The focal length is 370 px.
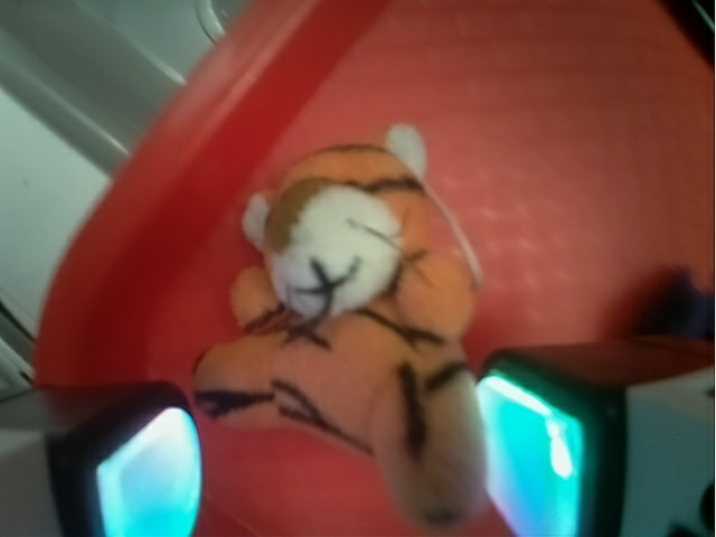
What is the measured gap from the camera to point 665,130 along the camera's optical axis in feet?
0.288

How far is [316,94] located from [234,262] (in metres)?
0.043

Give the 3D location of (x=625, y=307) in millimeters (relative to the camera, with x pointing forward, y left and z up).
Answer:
(90, -73, -8)

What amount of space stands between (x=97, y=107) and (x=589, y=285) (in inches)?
5.32

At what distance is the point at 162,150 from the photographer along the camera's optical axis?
69mm

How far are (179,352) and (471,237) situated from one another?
7.5 cm

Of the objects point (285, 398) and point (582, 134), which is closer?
point (285, 398)

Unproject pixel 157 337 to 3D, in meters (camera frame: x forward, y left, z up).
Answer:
(0.086, 0.043, -0.015)

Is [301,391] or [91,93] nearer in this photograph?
[301,391]

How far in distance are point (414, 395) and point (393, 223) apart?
0.026 m

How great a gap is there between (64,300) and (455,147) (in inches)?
3.61

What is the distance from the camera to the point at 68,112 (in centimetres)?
9.3

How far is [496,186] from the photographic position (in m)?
0.088

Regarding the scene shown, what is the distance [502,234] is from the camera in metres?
0.089

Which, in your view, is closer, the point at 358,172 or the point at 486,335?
the point at 358,172

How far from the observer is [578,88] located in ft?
0.287

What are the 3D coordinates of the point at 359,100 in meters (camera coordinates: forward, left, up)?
(0.086, -0.005, 0.041)

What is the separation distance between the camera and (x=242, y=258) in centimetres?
8.5

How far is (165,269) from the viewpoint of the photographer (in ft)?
0.265

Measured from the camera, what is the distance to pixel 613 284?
89mm

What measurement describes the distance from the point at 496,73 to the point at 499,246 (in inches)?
1.67
